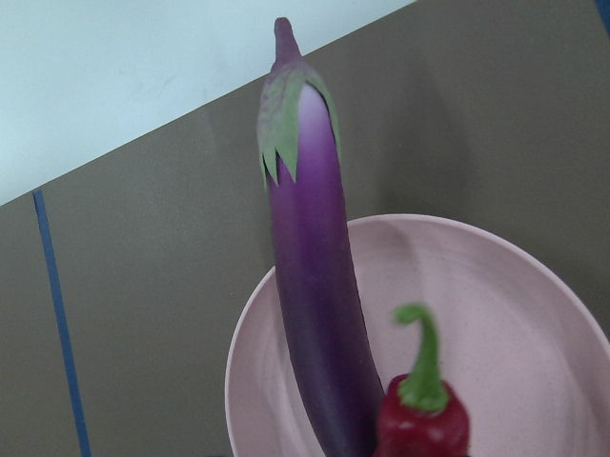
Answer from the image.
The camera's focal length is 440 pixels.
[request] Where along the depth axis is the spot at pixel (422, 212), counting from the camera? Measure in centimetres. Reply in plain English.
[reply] From where the picture was taken, the spot at pixel (422, 212) is about 25.3 cm away.
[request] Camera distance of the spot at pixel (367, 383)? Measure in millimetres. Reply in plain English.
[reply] Seen from the camera, the spot at pixel (367, 383) lies at a depth of 201 mm.
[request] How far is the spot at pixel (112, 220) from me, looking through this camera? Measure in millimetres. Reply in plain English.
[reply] From where the picture was taken, the spot at pixel (112, 220) is about 333 mm away.
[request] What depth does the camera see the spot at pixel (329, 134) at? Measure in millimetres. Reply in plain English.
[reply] The camera is separated from the spot at pixel (329, 134) by 204 mm.
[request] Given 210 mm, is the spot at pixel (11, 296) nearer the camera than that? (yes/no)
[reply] no
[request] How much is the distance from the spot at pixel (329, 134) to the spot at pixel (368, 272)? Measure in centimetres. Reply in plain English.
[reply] As the crow flies, the spot at pixel (329, 134) to the spot at pixel (368, 272) is 9.2 cm.
